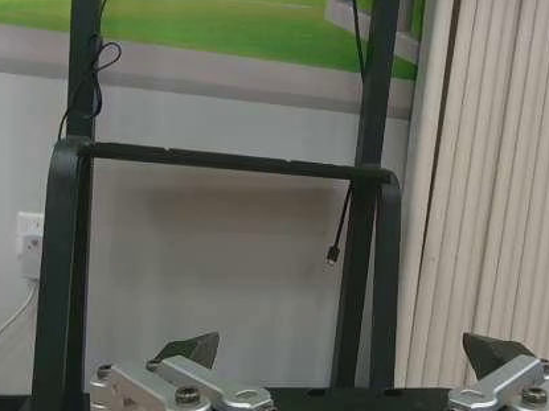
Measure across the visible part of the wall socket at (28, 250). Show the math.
Real span ≈ 12.3 cm
Opposite edges: (27, 278), (31, 213)
Apparent span = √((31 - 27)² + (278 - 213)²) = 65 px
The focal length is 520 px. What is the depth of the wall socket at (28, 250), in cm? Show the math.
Depth = focal length · real span / apparent span = 520 · 12.3 / 65 = 98.4 cm
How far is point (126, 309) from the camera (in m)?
1.05
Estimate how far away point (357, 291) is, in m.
1.03
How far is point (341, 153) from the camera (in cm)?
110.3
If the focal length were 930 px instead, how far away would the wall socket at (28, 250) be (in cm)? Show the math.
Depth = focal length · real span / apparent span = 930 · 12.3 / 65 = 176.0 cm
